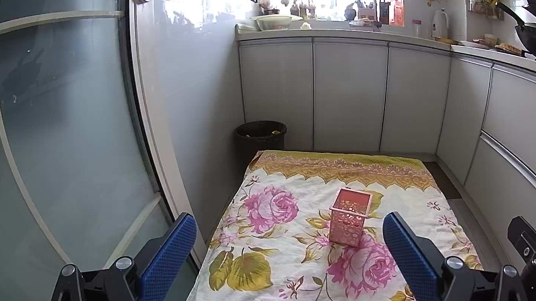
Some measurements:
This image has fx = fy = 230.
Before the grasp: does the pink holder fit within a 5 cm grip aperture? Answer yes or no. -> No
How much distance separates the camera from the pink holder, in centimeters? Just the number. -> 43.4
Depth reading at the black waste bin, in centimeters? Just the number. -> 103.1
